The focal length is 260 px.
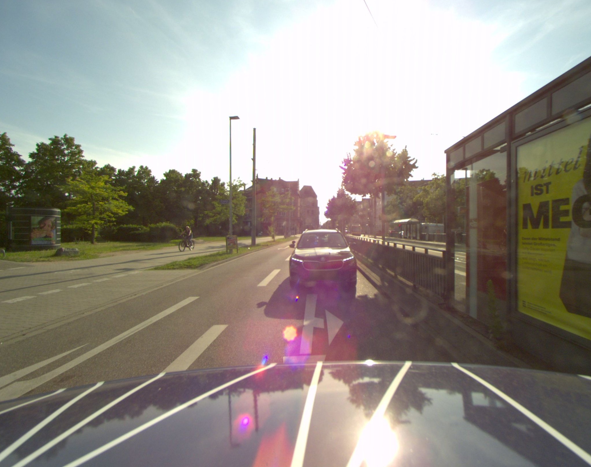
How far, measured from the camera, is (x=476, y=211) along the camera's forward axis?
3346 mm

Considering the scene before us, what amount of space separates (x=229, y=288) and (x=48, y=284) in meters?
5.27

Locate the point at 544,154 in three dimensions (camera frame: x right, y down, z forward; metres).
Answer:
(2.25, -0.71, 2.15)

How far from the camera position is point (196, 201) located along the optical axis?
56.0 meters

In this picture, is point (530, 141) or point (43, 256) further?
point (43, 256)

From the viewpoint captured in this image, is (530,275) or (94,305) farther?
(94,305)

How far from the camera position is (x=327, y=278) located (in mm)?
6068

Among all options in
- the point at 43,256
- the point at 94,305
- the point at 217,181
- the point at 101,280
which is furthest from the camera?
the point at 217,181

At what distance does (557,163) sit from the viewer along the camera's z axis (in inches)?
79.6

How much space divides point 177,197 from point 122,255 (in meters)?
38.7

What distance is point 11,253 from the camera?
690 inches

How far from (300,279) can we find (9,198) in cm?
4213

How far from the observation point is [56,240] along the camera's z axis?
18257 millimetres

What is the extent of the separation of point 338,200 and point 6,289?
2515 centimetres

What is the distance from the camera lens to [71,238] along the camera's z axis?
101 ft

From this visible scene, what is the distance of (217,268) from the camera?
39.7 feet

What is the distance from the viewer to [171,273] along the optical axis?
10.5 m

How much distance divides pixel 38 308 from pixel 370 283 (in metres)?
7.69

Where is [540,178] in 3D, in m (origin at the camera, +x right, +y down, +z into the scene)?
(2.26, -0.51, 2.20)

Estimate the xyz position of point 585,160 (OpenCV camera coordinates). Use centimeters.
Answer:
(225, -56, 181)

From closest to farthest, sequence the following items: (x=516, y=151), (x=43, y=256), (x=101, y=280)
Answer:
1. (x=516, y=151)
2. (x=101, y=280)
3. (x=43, y=256)

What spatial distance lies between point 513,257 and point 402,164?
9.11 m

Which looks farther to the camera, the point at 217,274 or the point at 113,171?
the point at 113,171
